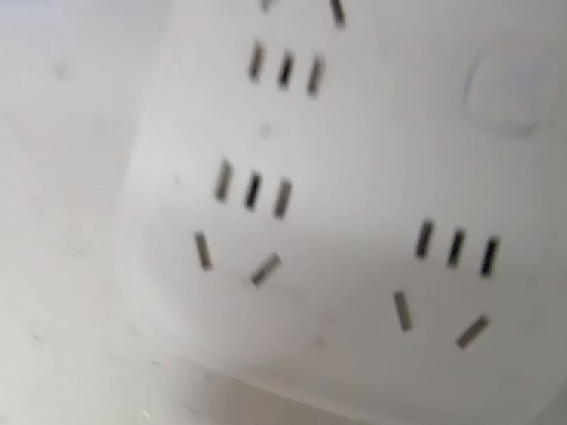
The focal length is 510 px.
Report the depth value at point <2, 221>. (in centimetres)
13.3 cm.

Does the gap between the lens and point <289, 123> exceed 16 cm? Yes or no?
No.

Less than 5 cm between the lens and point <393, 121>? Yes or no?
No.

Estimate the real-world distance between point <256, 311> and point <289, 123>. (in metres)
0.037 m.

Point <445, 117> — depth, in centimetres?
11.1 cm.

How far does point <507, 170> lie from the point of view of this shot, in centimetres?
11.0 cm.

